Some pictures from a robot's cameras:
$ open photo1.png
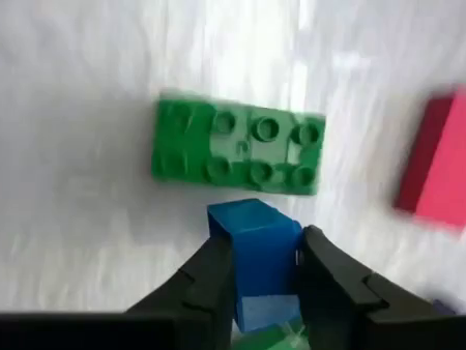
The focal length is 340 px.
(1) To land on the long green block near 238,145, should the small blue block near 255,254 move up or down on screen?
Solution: up
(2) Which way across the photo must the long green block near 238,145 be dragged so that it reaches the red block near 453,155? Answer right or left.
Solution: right
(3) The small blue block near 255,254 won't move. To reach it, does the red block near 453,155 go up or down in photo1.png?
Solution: down
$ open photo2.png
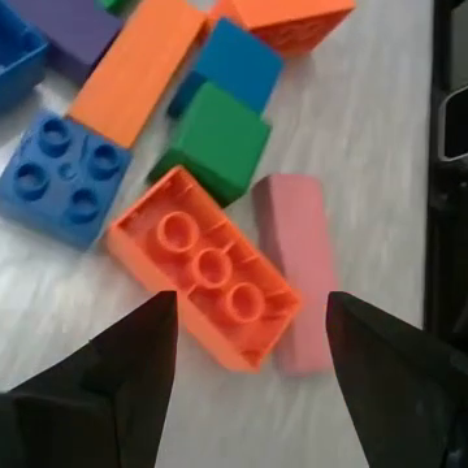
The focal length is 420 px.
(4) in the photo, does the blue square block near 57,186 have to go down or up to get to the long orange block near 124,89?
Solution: up
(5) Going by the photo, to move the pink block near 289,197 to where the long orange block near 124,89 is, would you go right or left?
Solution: left
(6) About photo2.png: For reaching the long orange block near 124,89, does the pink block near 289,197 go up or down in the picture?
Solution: up
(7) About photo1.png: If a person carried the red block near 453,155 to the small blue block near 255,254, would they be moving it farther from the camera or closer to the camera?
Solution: closer
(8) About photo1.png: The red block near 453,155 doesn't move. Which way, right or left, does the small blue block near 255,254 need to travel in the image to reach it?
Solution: right
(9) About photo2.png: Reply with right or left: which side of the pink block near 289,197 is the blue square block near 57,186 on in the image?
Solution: left
